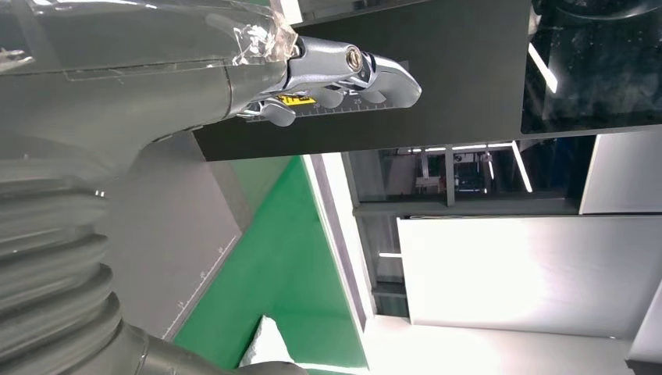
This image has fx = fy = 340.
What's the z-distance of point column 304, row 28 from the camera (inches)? It's about 12.9 in away.
